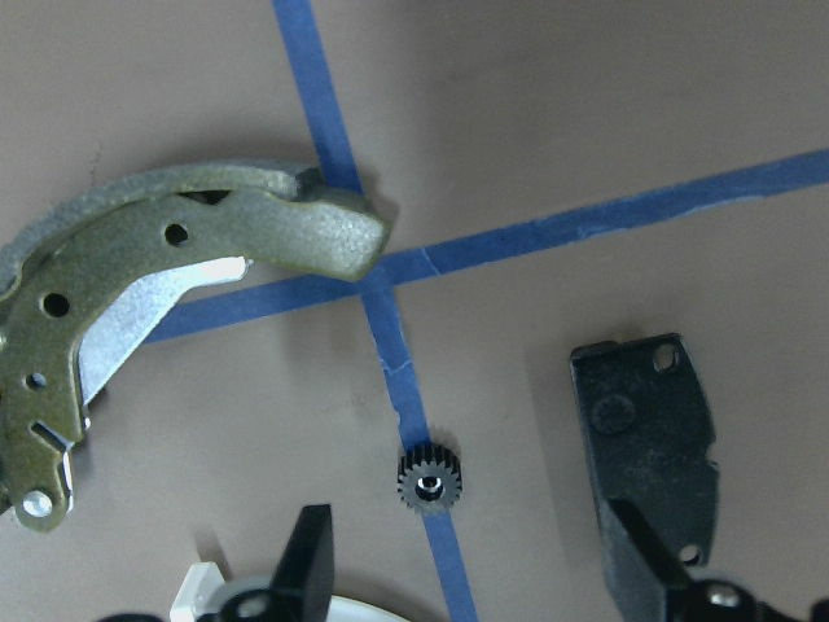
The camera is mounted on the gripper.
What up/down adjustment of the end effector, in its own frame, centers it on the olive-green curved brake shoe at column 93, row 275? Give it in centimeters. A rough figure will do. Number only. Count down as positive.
-7
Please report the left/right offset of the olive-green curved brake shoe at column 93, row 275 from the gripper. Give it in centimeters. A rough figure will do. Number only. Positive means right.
-10
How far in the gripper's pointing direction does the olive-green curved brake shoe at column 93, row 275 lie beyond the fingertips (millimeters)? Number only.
9
